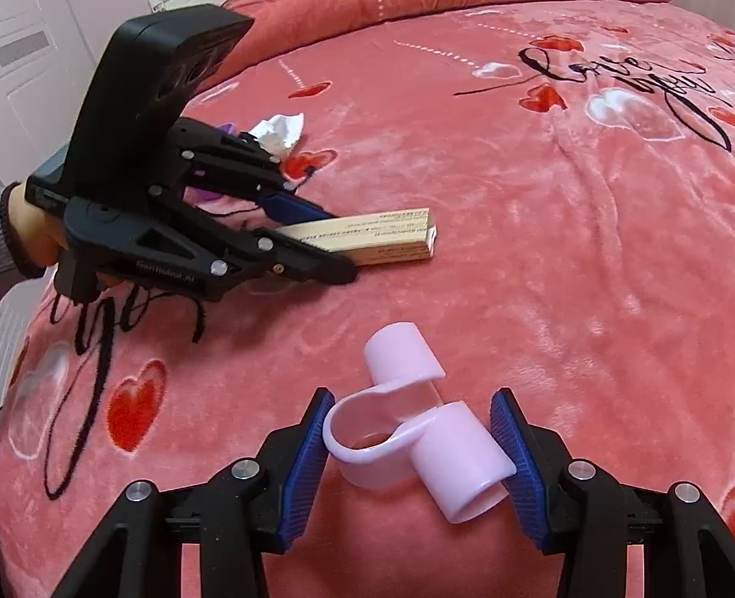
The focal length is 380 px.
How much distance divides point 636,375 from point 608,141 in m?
0.192

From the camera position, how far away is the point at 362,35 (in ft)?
2.049

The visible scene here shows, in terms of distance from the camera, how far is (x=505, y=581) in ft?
0.312

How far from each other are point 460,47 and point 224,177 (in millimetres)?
431

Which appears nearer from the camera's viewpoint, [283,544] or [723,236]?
[283,544]

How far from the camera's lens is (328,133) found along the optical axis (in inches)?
12.57

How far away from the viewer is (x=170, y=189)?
0.499 feet

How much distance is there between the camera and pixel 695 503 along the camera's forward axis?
4.8 centimetres

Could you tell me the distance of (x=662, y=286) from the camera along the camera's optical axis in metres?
0.142

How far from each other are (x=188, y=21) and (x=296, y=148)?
219 millimetres

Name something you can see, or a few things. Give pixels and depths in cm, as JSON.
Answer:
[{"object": "blanket", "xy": [622, 256], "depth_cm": 15.9}, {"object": "carton", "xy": [391, 241], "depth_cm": 17.7}]

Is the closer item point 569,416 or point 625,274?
point 569,416

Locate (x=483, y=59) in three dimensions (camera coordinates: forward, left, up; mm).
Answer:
(378, -134, 295)

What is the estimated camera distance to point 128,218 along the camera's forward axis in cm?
13.1

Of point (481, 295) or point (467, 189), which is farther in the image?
point (467, 189)

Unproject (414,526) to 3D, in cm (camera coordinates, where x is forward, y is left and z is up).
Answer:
(11.5, -1.5, -8.1)

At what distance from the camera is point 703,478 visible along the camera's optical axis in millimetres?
90

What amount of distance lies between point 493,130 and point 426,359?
219 millimetres
